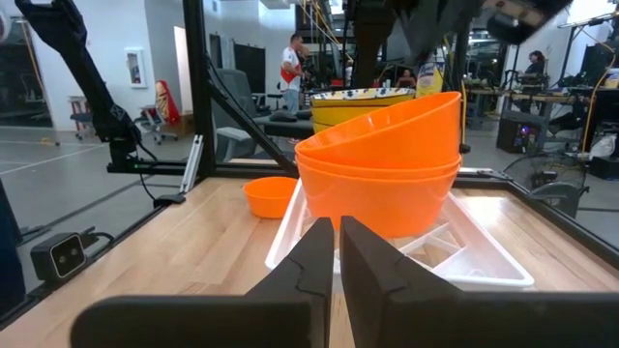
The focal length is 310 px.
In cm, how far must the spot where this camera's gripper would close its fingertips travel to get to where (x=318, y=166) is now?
8.1

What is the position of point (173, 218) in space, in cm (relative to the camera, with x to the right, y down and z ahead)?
(-24.2, 7.8, 56.7)

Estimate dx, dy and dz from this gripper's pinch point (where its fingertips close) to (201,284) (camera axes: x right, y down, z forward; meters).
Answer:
(-0.142, 0.117, 0.280)

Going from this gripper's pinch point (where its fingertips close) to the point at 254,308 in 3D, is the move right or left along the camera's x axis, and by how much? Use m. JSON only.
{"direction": "left", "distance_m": 0.016}

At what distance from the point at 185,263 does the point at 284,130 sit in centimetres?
88.0

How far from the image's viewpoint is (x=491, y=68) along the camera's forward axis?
5.084m

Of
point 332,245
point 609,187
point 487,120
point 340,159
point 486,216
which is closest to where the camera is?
point 332,245

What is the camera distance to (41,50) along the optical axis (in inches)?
190.91

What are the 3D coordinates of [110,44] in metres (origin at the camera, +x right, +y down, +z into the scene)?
(-3.053, -2.044, 4.834)

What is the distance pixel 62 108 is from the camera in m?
5.128

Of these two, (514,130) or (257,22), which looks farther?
(257,22)

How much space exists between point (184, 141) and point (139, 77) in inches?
51.02

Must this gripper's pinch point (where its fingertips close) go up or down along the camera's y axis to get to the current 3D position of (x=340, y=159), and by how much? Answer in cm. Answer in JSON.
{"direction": "up", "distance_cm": 2.8}

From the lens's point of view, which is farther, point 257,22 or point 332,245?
point 257,22

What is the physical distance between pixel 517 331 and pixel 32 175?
4.696 m

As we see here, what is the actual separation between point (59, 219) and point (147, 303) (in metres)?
3.131

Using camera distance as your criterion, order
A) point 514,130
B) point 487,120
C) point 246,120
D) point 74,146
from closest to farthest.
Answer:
point 246,120
point 514,130
point 74,146
point 487,120

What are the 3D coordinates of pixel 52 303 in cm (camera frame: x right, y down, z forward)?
(-28.8, 14.4, 35.2)

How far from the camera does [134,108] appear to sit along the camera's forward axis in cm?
513.8

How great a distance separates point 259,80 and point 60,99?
3.303m

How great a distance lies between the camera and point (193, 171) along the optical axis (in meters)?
0.738

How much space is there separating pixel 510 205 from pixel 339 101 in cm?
51.9

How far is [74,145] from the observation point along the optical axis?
4.936 meters

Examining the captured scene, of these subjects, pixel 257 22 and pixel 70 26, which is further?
pixel 257 22

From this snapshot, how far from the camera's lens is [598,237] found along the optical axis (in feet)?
1.592

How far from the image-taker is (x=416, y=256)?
1.494 ft

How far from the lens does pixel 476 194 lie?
2.289 ft
